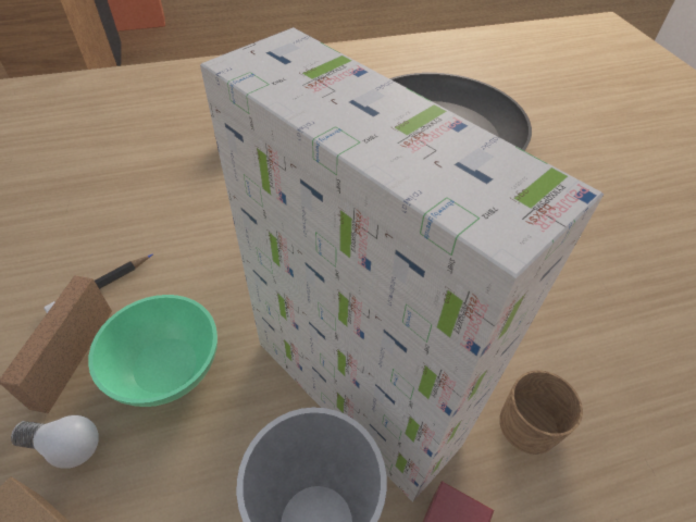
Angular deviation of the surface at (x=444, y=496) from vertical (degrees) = 89
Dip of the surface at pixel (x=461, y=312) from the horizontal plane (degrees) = 90
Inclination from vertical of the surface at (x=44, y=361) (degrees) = 1
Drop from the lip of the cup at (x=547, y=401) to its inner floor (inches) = 1.5
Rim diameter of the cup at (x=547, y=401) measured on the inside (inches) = 1.8
